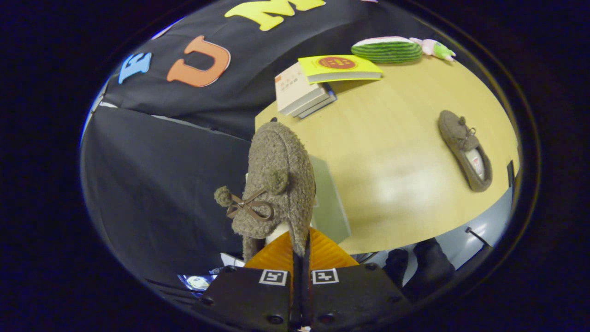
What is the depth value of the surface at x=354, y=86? Looks like 0.446m.
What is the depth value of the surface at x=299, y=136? Looks like 0.546m.
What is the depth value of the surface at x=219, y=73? Looks like 0.462m.
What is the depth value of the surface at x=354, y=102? Looks like 0.433m.
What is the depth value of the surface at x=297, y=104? Looks like 0.446m.
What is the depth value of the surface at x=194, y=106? Looks like 0.591m.
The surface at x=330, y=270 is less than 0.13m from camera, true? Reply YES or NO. YES.
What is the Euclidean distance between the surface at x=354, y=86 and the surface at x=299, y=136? Close to 0.313m.
